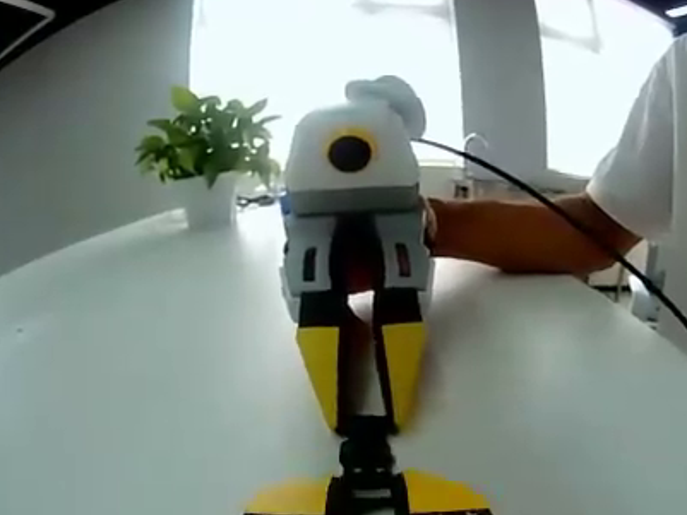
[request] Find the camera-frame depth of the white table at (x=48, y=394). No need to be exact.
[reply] 17 cm
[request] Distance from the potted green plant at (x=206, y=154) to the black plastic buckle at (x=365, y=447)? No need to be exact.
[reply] 76 cm
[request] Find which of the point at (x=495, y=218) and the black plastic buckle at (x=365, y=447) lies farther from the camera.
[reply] the point at (x=495, y=218)
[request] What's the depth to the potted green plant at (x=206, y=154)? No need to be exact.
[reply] 75 cm
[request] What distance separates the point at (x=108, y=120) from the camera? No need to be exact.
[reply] 195 cm
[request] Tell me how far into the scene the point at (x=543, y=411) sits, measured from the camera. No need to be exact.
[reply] 15 cm
